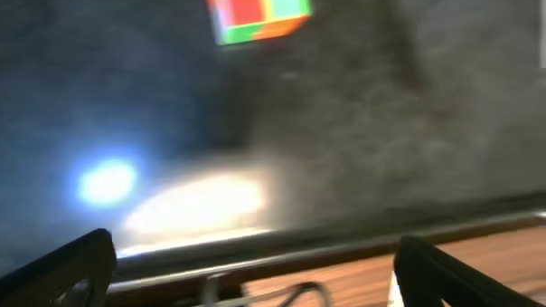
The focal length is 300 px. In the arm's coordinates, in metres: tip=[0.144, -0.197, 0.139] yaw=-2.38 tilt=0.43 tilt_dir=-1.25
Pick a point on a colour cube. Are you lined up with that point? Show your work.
Colour cube: pixel (259, 8)
Going straight down, the gripper lands at: (224, 167)
Offset right in the picture: about 0.016 m
Offset up in the picture: about 0.104 m
Picture right, in the arm's axes = (cos(yaw), sin(yaw)) = (cos(-2.38), sin(-2.38)) = (-0.724, -0.690)
Picture up, in the arm's axes = (-sin(yaw), cos(yaw)) = (0.690, -0.724)
Move = offset right * picture right + offset up * picture up = 0.016 * (-0.724, -0.690) + 0.104 * (0.690, -0.724) = (0.060, -0.086) m
Target = tip + move = (0.144, -0.197) + (0.060, -0.086) = (0.204, -0.283) m
Length of the move = sqrt(0.060^2 + (-0.086)^2) = 0.105 m
Lined up (within 0.02 m)? 0.105 >= 0.02, so no
